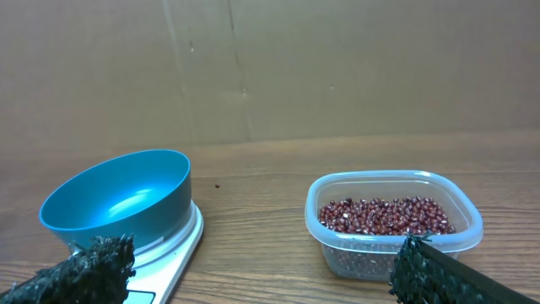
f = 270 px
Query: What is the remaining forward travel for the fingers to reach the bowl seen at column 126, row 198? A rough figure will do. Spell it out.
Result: Two hundred fifty-eight millimetres
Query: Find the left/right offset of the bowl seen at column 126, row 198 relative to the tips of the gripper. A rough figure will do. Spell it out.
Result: Left two hundred six millimetres
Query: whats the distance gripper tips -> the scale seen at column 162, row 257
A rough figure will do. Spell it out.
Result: Two hundred sixty-three millimetres
